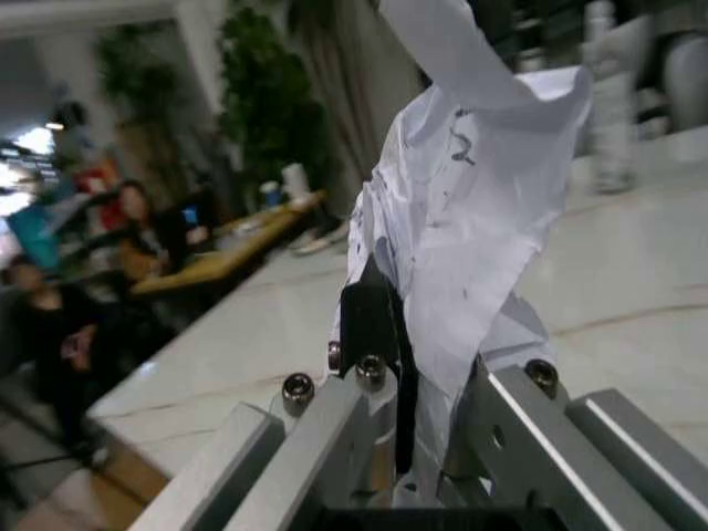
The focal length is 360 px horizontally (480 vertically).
the surface at (152, 313) range from camera (meters): 2.2
distance camera to the surface at (231, 314) (meters): 0.9
viewer distance to the surface at (101, 230) (meters): 2.7
depth of the surface at (127, 45) (meters): 3.3
measured distance the surface at (231, 314) to the surface at (152, 313) (meters): 1.6
